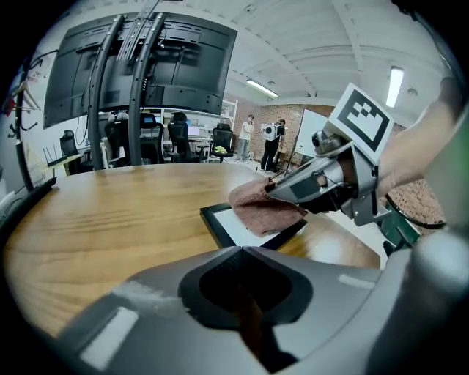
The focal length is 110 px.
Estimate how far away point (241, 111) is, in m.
3.686
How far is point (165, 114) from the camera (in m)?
2.218
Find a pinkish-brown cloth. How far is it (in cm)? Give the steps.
Position in the image: (264, 214)
Edges: (242, 185), (285, 228)
Size in the image = sqrt((285 - 242)^2 + (228 - 185)^2) = 61 px
Real size ≈ 8.5 cm
Depth = focal length * real size / size in the image = 110 * 8.5 / 61 = 15.3 cm
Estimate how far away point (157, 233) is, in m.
0.122
